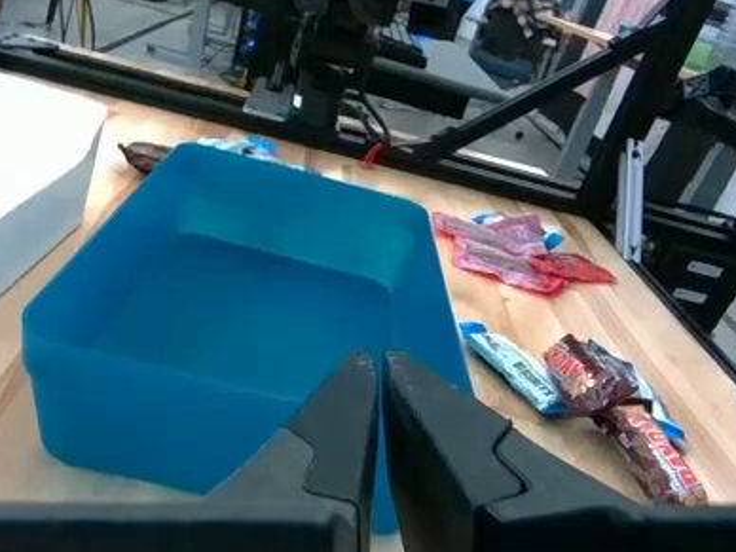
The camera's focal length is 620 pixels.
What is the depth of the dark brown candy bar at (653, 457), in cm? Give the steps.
True size ≈ 2.6 cm
Edges: (633, 472), (671, 445)
Size in pixels = √((671 - 633)² + (472 - 445)²) = 47 px
Depth = focal length · true size / size in pixels = 620 · 2.6 / 47 = 34.3 cm
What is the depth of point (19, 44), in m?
0.715
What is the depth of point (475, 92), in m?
1.027
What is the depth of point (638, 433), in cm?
34.5
